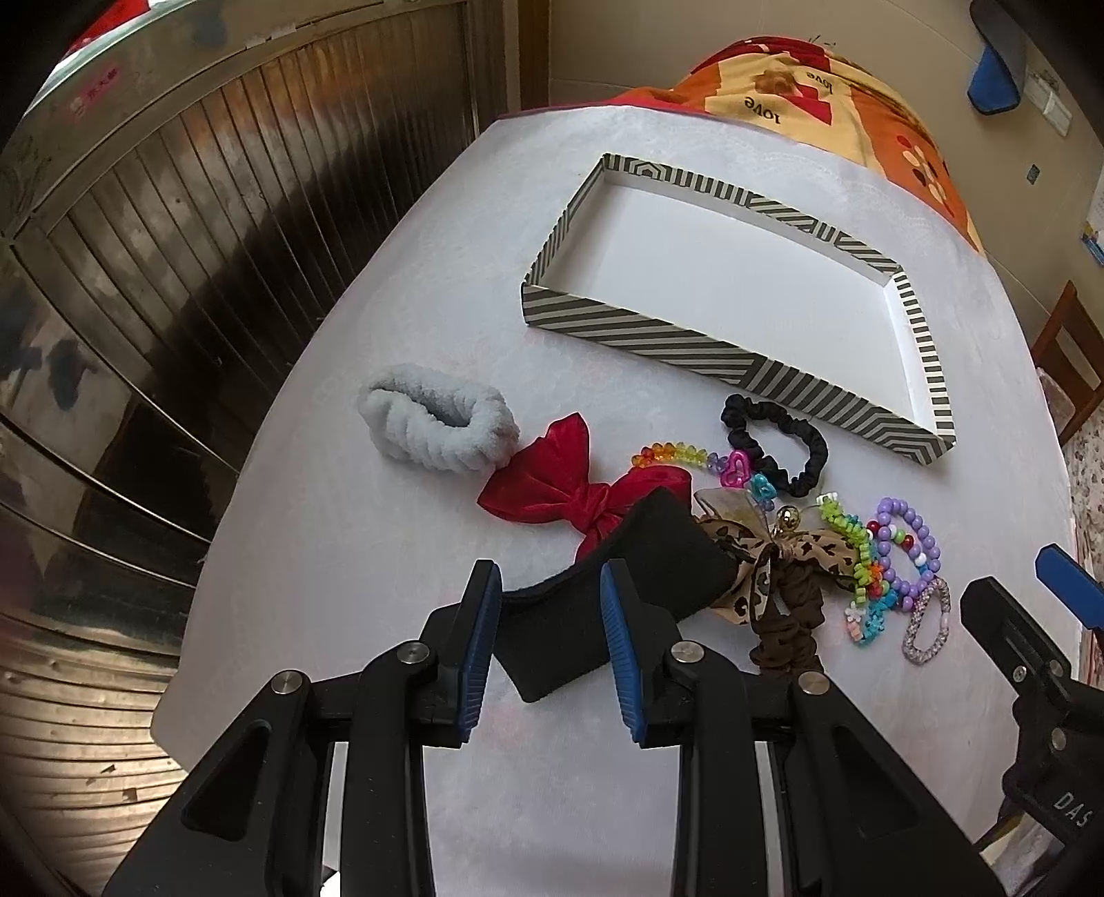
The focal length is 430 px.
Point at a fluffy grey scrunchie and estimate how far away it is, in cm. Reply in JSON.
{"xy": [431, 419], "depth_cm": 19.2}
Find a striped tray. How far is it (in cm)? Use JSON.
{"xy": [553, 310], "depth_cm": 24.9}
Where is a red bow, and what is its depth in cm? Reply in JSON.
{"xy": [546, 484], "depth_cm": 20.9}
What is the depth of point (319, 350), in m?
0.260
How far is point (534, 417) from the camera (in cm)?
24.1
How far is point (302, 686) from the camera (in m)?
0.063
